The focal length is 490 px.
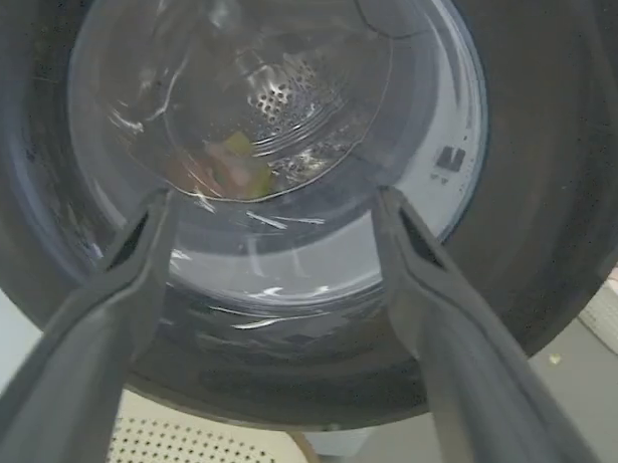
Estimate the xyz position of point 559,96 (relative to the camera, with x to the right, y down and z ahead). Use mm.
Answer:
(177, -95, 345)

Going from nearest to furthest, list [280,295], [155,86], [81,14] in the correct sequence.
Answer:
[81,14] < [155,86] < [280,295]

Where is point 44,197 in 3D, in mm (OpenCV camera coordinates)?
(-211, -27, 380)

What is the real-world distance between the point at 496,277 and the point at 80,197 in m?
0.343

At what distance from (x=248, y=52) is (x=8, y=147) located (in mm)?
202

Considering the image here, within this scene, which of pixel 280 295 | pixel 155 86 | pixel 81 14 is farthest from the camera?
pixel 280 295

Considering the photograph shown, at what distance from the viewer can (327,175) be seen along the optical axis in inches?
18.36

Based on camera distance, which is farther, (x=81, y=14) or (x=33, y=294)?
(x=33, y=294)

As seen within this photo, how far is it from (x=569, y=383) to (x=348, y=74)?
1.039 meters

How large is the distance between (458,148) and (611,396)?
1058 mm

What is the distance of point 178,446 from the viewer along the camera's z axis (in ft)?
1.902

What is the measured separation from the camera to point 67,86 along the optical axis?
1.193ft

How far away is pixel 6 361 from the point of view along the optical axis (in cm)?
50.0

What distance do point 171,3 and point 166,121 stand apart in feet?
0.334

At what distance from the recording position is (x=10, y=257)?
0.393 m

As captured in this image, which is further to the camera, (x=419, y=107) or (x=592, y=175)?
(x=419, y=107)

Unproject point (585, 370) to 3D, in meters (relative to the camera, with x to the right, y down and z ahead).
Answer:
(0.656, 0.327, 1.236)

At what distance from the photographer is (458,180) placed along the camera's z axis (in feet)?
1.380

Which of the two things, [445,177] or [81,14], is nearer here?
[81,14]

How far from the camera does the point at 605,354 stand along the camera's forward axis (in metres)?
1.341

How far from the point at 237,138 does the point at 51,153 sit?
156 mm

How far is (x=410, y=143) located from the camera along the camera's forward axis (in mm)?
440

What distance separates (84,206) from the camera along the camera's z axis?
0.403 meters
